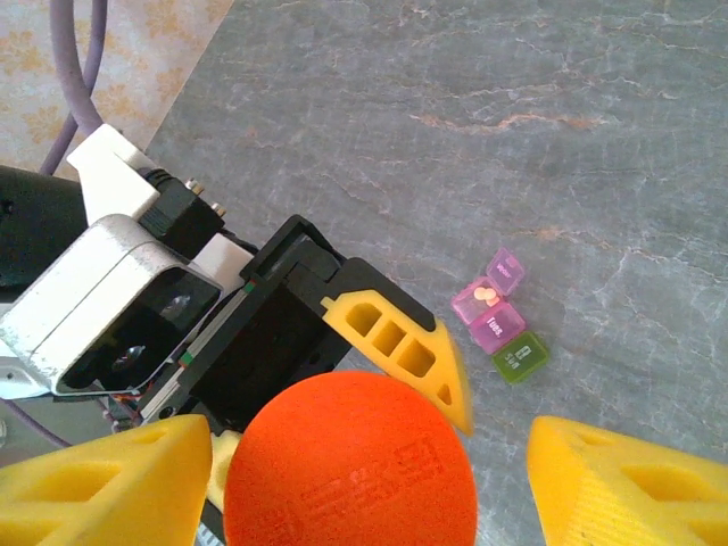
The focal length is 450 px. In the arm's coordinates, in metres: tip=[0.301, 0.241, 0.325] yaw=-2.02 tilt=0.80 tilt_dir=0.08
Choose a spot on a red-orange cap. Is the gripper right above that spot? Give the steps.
Red-orange cap: at (350, 464)
Going straight down, the gripper lands at: (370, 436)
Gap right in the picture: about -0.001 m
Gap up in the picture: about -0.004 m
Picture right, in the arm's axes = (cos(yaw), sin(yaw)) = (cos(-2.02), sin(-2.02)) = (-0.434, -0.901)
Picture up, in the arm's axes = (-sin(yaw), cos(yaw)) = (0.901, -0.434)
Move = gap right * picture right + gap up * picture up = -0.001 * (-0.434, -0.901) + (-0.004) * (0.901, -0.434) = (-0.003, 0.003) m
New position = tip + move = (0.301, 0.241) + (-0.003, 0.003) = (0.298, 0.244) m
Distance to move = sqrt((-0.003)^2 + 0.003^2) = 0.004 m
Lined up (within 0.02 m)? 0.004 < 0.02, so yes
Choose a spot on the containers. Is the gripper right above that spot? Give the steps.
Containers: at (501, 313)
Going straight down, the gripper lands at: (370, 436)
Gap right in the picture: about -0.027 m (measured parallel to the ground, though from here the point appears right of the landing spot)
Gap up in the picture: about 0.056 m
Picture right, in the arm's axes = (cos(yaw), sin(yaw)) = (cos(-2.02), sin(-2.02)) = (-0.434, -0.901)
Picture up, in the arm's axes = (-sin(yaw), cos(yaw)) = (0.901, -0.434)
Move = gap right * picture right + gap up * picture up = -0.027 * (-0.434, -0.901) + 0.056 * (0.901, -0.434) = (0.062, 0.000) m
New position = tip + move = (0.301, 0.241) + (0.062, 0.000) = (0.363, 0.241) m
Distance to move = sqrt(0.062^2 + 0.000^2) = 0.062 m
Lined up (within 0.02 m)? 0.062 >= 0.02, so no
